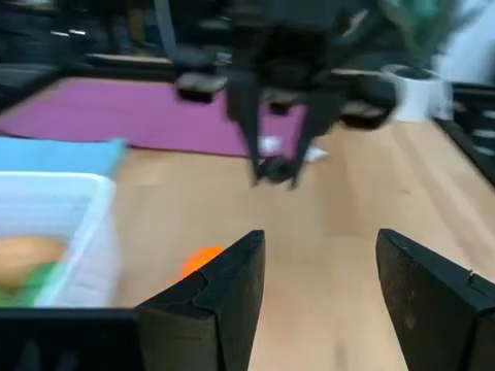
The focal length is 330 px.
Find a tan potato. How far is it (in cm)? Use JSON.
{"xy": [9, 257], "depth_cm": 23.9}
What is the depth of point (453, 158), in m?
0.497
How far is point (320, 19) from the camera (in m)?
0.226
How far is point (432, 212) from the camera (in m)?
0.383
